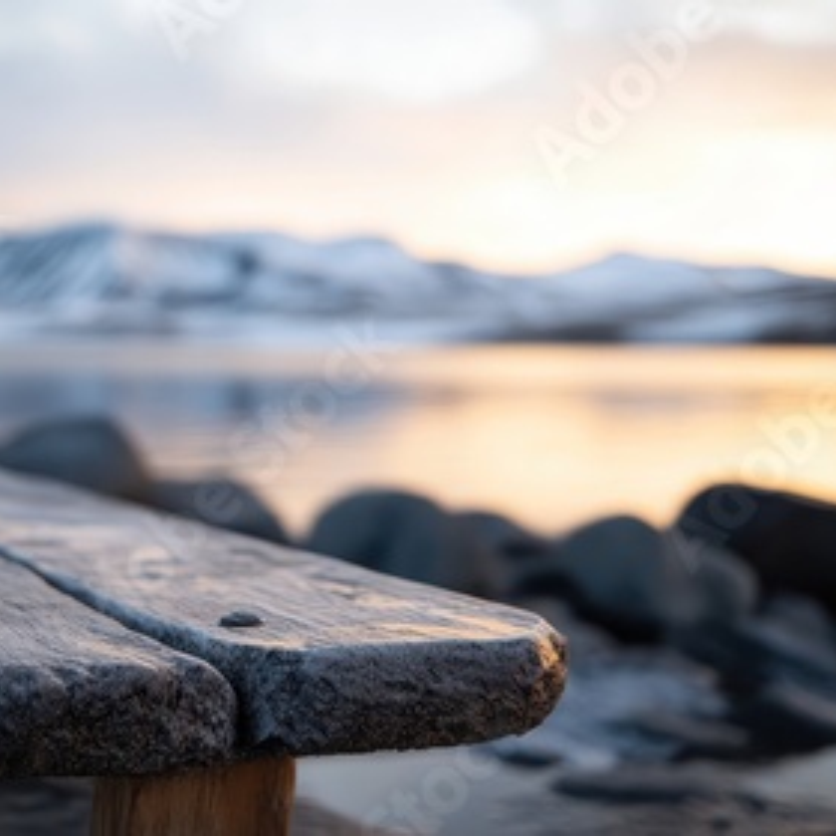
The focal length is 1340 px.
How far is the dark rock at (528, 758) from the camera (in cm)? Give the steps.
Opposite edges: (494, 753), (562, 759)
Actual span ≈ 23.6 cm
Span in pixels = sqrt((562 - 494)^2 + (759 - 753)^2) = 68 px
Depth = focal length * actual span / span in pixels = 1340 * 23.6 / 68 = 465.1 cm
